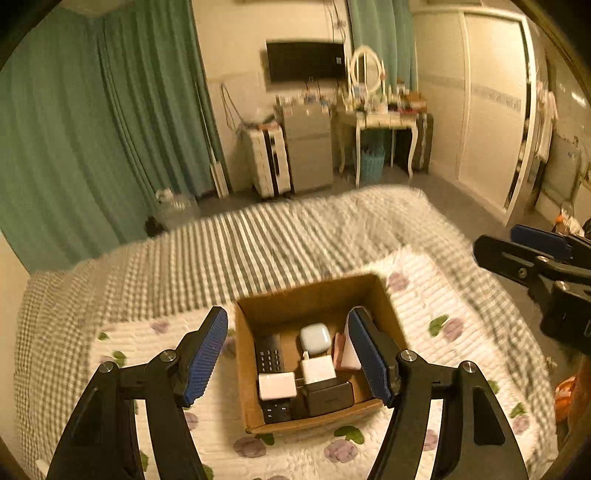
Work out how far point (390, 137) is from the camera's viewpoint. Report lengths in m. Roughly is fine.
2.13 meters.
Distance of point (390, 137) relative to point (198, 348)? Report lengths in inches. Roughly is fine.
107 inches.
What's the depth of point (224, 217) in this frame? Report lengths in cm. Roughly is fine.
60 centimeters.
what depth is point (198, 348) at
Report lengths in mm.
84 millimeters.
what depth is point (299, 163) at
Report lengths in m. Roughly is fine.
1.86 meters.
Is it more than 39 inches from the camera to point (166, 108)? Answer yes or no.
Yes.
